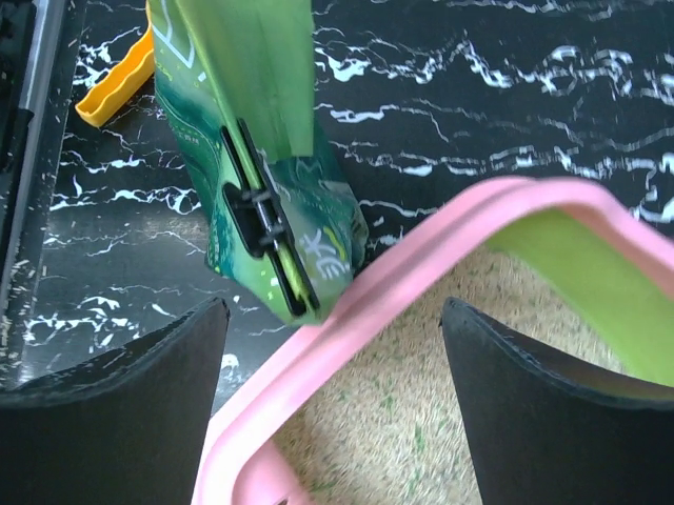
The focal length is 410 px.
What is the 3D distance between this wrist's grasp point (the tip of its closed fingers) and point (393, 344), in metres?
0.222

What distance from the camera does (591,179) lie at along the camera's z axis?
1.273 feet

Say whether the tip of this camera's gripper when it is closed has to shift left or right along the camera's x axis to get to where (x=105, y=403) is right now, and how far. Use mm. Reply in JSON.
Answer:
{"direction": "left", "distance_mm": 40}

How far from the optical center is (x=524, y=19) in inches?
16.67

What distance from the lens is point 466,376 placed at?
12.4 centimetres

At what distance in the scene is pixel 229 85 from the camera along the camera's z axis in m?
0.210

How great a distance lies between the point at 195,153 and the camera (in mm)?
307

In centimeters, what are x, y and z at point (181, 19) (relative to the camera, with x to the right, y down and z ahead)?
(-8.5, -12.7, 21.8)

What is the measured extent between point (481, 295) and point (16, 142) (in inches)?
19.05

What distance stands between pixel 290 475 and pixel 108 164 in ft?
1.116

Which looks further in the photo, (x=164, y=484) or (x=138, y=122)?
(x=138, y=122)

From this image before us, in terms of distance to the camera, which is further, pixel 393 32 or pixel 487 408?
pixel 393 32

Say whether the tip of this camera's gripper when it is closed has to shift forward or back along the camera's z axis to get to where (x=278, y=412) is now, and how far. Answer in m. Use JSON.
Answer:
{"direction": "forward", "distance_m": 0.105}

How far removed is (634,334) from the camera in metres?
0.330

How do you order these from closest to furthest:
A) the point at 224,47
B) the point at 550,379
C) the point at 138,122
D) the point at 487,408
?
the point at 550,379 → the point at 487,408 → the point at 224,47 → the point at 138,122

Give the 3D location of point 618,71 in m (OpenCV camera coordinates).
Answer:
(0.278, -0.186, 0.408)

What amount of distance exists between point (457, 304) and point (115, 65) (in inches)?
18.19

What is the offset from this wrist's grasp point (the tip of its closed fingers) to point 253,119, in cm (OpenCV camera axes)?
(-4.7, -9.5, 7.7)

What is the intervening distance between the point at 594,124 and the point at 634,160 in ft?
0.165

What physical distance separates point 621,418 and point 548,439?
0.023m

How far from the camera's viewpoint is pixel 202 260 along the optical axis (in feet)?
1.274

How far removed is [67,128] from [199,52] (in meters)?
0.311

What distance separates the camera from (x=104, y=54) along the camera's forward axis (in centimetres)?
43.6

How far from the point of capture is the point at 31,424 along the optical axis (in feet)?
0.179

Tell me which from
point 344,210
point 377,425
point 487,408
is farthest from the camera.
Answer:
point 377,425

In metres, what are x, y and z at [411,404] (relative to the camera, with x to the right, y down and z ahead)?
(0.058, 0.122, 0.341)
